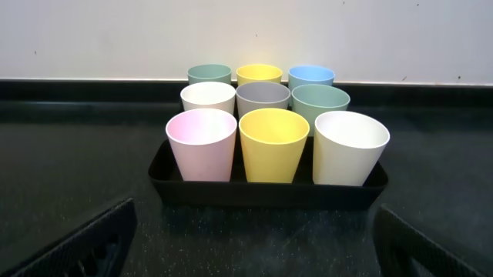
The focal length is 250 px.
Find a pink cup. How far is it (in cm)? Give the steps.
Position in the image: (201, 129)
Edge pixels: (200, 180), (201, 109)
Apparent size = √((201 - 200)² + (180 - 109)²) = 71 px
Physical size ≈ 8.4 cm
Depth = focal length · physical size / apparent size = 250 · 8.4 / 71 = 29.6 cm
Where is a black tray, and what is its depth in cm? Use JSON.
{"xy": [235, 193], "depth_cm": 27.8}
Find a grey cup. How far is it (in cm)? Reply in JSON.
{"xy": [259, 95], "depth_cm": 40.4}
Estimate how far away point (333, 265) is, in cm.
23.3
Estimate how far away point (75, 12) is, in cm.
48.1
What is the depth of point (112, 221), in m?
0.081
